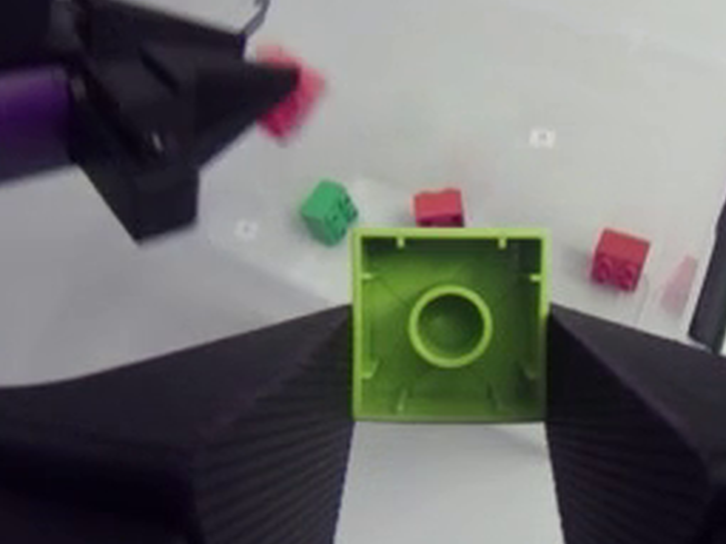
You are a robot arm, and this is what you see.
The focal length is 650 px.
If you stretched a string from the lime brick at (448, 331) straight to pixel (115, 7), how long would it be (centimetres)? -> About 20.1 centimetres.
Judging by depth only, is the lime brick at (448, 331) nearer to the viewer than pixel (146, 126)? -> Yep.
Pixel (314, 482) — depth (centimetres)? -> About 8.3 centimetres.
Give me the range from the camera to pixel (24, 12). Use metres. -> About 0.166 metres.
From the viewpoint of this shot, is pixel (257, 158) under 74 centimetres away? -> Yep.
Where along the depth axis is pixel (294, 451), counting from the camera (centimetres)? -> About 7.4 centimetres.
